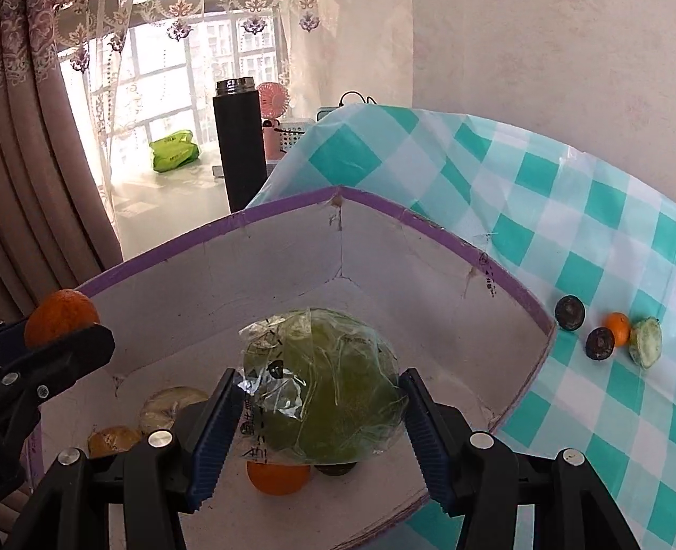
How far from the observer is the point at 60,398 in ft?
0.553

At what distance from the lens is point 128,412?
0.248 meters

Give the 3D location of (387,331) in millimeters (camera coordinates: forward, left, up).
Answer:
(325, -51, -56)

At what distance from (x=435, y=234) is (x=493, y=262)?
0.058 m

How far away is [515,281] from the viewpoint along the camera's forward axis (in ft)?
0.668

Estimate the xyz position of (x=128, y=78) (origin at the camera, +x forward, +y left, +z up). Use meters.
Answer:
(0.693, 0.604, 0.596)

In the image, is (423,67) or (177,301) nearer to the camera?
(177,301)

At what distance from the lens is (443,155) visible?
38.3 cm

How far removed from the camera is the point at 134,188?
66.8cm

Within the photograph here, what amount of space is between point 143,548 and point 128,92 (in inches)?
43.90

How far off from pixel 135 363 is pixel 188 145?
26.19 inches

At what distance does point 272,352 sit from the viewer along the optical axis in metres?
0.099

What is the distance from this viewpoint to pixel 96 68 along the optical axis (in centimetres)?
51.4

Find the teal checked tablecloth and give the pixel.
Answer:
[638, 219]

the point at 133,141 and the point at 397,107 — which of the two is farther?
the point at 133,141

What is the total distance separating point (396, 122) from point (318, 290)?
8.41 inches

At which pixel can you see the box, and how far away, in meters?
[425,224], 0.267 meters

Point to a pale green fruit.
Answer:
[646, 342]

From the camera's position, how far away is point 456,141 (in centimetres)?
43.0

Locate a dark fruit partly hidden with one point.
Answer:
(335, 470)
